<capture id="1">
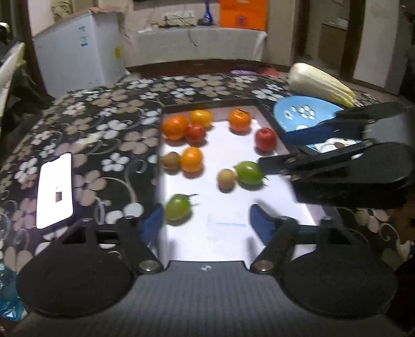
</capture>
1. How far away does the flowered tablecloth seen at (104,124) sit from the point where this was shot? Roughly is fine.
The flowered tablecloth seen at (104,124) sits about 37 cm away.
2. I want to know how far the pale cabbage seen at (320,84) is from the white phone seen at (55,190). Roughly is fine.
Looks like 59 cm.
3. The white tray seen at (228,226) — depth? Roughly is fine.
20 cm from the camera.
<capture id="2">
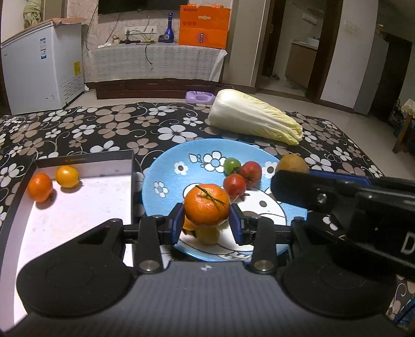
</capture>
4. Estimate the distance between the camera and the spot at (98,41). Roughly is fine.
Roughly 153 cm from the viewpoint.
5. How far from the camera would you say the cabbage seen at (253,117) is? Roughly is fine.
Roughly 36 cm from the viewpoint.
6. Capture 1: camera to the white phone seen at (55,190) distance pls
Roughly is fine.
Roughly 23 cm from the viewpoint.
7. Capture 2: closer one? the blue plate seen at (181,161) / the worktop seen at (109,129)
Should be the blue plate.
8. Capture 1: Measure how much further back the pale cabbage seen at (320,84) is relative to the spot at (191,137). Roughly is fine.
Close to 11 cm.
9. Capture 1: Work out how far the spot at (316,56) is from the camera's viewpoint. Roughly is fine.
The spot at (316,56) sits about 276 cm away.
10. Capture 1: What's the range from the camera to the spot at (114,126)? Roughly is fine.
Around 36 cm.
